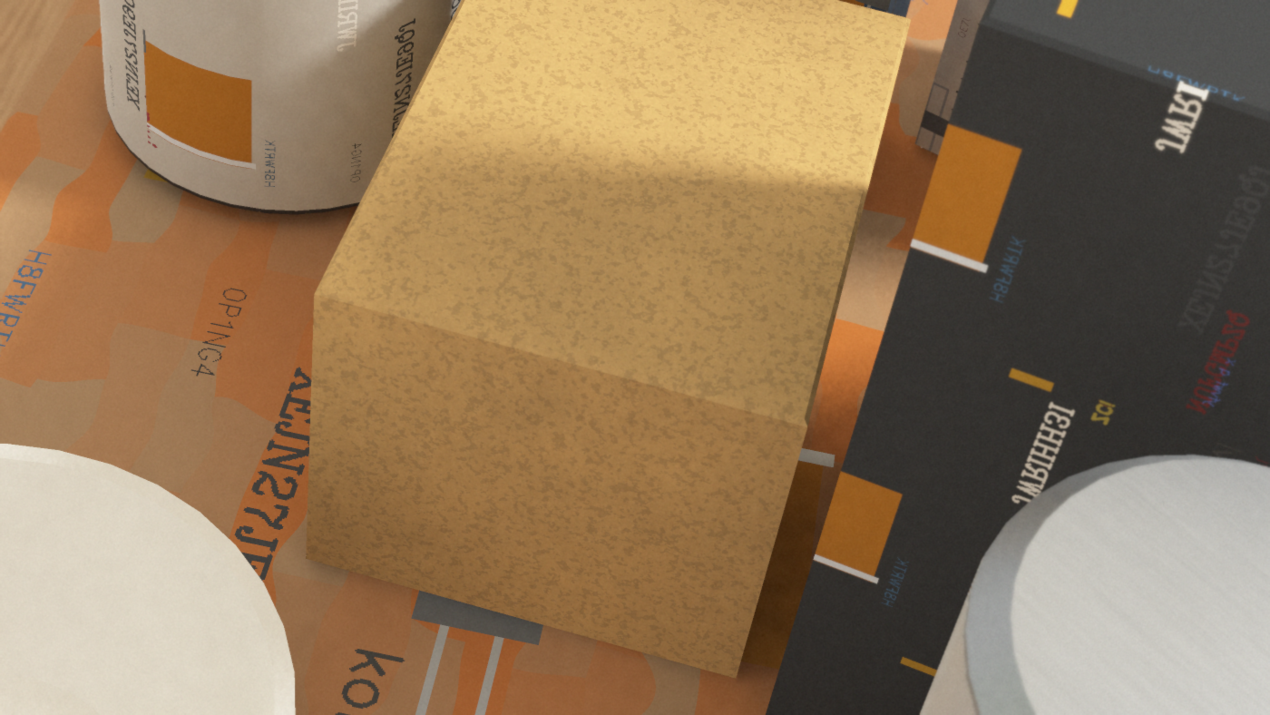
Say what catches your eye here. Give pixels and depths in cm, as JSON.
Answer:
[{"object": "box", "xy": [597, 310], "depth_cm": 33.6}]

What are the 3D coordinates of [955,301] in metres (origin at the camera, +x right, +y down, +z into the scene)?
(0.043, -0.007, 0.290)

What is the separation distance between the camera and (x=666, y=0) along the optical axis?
0.391m

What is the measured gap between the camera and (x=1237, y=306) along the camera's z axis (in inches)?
10.75

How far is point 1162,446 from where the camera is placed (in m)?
0.293

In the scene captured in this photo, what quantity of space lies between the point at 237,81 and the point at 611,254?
0.101 m

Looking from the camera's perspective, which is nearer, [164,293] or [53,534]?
[53,534]

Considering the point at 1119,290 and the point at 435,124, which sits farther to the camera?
the point at 435,124

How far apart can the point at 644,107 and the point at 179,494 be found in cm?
10.7

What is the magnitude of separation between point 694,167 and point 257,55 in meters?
0.093

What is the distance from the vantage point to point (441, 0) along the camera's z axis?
1.357 feet

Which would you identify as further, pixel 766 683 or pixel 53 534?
pixel 766 683

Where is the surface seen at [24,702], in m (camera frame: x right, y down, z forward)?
(-0.098, 0.055, 0.349)

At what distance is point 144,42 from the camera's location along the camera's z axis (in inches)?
16.19

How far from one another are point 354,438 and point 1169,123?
150 mm

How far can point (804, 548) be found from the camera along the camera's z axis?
1.300 feet

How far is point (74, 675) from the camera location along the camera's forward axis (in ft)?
1.154

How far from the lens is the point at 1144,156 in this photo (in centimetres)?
26.3
